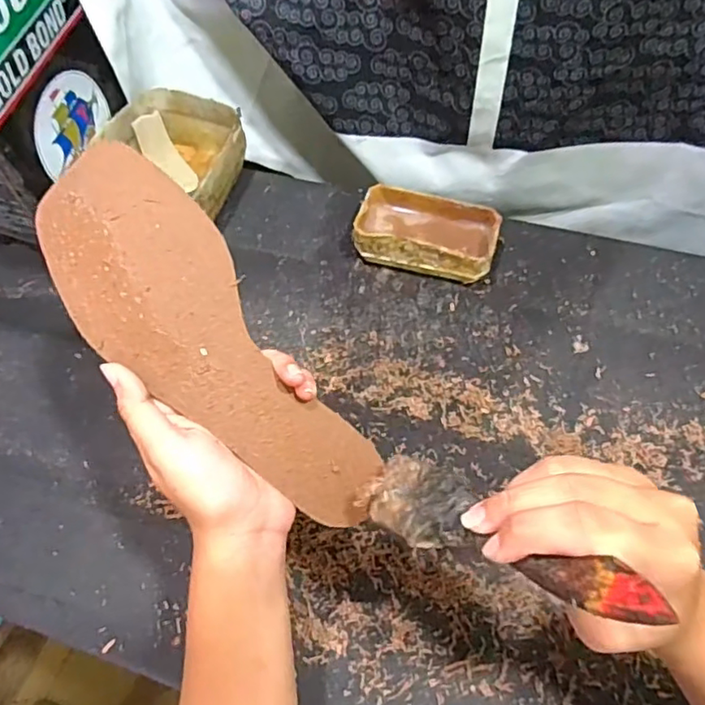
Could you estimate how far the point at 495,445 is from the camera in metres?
0.483

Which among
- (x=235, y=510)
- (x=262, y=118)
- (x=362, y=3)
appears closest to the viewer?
(x=235, y=510)

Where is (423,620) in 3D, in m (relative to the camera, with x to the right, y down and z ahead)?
(0.050, 0.188, 0.416)

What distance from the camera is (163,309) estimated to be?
0.301m

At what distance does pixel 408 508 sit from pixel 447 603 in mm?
186

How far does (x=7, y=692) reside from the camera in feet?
3.396

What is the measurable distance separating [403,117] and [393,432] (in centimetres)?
40.4

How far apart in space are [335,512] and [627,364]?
13.00 inches

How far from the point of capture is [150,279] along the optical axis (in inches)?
11.86

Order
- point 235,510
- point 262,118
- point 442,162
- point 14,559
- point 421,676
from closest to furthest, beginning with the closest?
point 235,510 → point 421,676 → point 14,559 → point 442,162 → point 262,118

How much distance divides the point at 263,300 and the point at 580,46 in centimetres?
39.8

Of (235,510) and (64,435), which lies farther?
(64,435)

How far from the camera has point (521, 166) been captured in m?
0.725

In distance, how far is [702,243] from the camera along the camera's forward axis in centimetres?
80.5

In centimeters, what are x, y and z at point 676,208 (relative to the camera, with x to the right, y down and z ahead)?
(42.1, -18.7, 76.8)

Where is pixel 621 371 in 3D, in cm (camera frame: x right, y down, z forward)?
(23.7, 1.7, 52.0)

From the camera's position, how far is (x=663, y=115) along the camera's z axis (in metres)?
0.664

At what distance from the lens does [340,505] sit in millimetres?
320

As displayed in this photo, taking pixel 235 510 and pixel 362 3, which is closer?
pixel 235 510

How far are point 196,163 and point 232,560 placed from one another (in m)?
0.477

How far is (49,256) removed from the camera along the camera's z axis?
301 millimetres

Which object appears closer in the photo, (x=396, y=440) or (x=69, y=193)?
(x=69, y=193)

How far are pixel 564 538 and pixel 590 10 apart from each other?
1.754 feet
